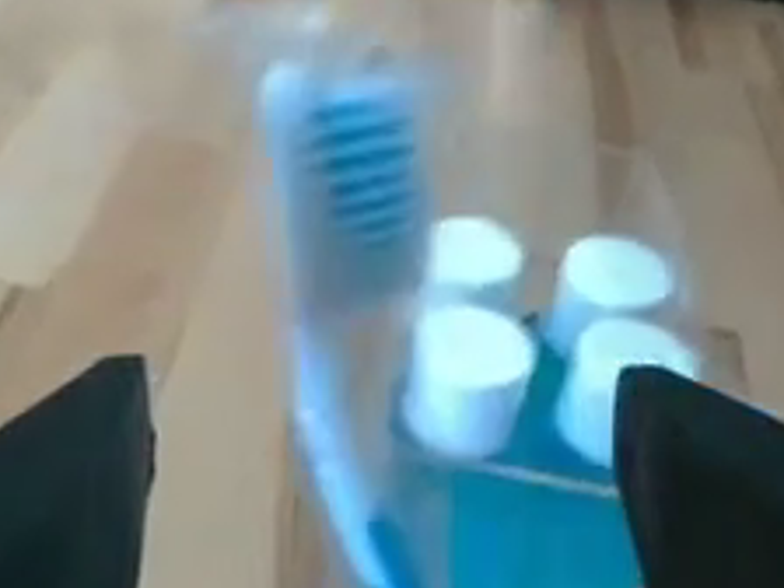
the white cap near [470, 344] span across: 2.1 cm.
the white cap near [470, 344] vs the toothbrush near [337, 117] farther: The white cap.
